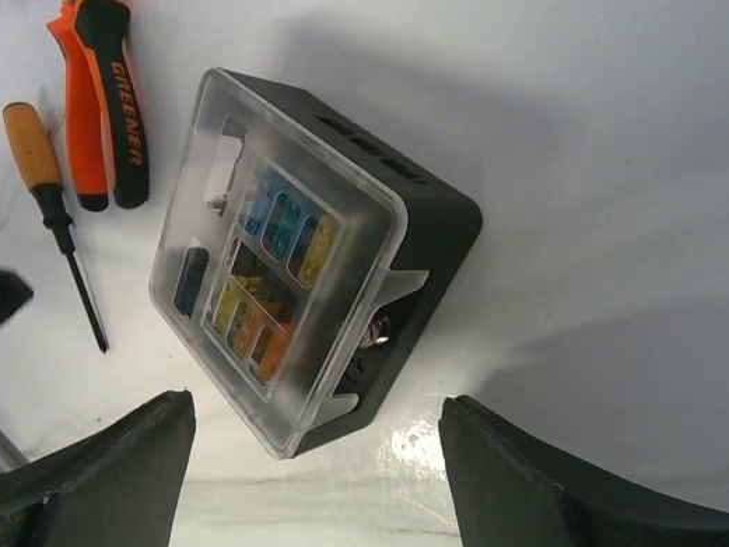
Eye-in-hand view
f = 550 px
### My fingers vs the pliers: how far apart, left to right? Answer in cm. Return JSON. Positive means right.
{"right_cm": -10.0}

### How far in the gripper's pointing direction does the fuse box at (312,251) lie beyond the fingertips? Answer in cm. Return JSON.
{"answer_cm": 1.8}

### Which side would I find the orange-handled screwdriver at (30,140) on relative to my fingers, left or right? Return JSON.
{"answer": "left"}

